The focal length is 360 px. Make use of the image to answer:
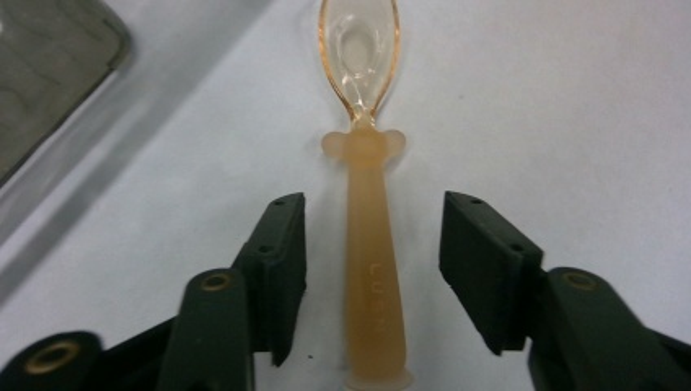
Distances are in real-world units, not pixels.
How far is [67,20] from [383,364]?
0.449ft

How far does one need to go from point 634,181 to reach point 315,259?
0.12 metres

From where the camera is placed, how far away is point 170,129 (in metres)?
0.12

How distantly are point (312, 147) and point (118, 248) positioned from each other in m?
0.07

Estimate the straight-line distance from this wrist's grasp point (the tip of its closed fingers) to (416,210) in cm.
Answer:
1.8

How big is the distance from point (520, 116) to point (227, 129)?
10.6 cm

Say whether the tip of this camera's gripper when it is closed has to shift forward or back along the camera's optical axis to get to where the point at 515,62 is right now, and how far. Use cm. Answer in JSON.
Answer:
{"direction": "forward", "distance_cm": 2.0}

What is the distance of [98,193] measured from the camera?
0.12 metres

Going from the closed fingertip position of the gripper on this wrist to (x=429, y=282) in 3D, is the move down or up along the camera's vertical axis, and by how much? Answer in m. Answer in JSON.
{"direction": "down", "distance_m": 0.022}

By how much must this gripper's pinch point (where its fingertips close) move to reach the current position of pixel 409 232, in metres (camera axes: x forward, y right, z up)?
(0.009, 0.013, -0.005)

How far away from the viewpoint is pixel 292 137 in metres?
0.12

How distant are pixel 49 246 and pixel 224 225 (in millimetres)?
54

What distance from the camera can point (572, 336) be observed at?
0.176 feet

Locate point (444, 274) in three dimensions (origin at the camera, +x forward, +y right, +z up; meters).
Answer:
(0.098, 0.027, -0.022)

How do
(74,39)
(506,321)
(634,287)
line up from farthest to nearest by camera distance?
(634,287)
(74,39)
(506,321)

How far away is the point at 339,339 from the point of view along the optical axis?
0.382 feet

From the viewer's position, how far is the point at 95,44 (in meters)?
0.11

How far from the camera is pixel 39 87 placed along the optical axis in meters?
0.10

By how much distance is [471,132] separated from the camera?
0.423 ft

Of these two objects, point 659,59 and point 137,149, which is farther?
point 659,59

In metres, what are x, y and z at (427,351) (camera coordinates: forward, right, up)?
(0.118, 0.028, -0.052)

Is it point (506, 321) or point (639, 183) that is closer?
point (506, 321)

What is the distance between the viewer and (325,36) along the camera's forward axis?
128 millimetres

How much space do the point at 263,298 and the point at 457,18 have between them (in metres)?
0.12

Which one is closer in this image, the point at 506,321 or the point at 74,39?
the point at 506,321

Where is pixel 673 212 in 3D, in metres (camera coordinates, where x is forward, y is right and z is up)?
(0.132, 0.124, -0.006)

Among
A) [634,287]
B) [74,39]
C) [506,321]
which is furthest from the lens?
[634,287]
